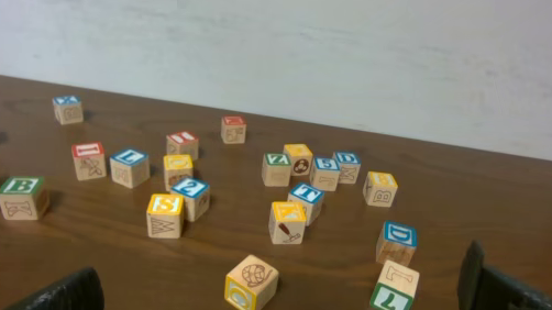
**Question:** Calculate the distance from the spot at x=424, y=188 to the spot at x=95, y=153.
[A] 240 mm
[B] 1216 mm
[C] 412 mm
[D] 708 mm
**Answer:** C

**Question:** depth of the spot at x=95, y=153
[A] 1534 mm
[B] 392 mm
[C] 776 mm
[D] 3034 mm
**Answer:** B

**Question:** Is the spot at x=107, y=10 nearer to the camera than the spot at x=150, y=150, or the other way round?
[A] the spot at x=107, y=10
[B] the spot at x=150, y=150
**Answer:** B

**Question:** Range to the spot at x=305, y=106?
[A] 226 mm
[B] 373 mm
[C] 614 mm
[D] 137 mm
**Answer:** C

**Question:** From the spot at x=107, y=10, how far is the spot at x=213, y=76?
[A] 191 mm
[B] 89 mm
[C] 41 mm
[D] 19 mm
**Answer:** A

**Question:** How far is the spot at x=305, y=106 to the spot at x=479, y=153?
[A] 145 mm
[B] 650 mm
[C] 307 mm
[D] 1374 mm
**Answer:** C

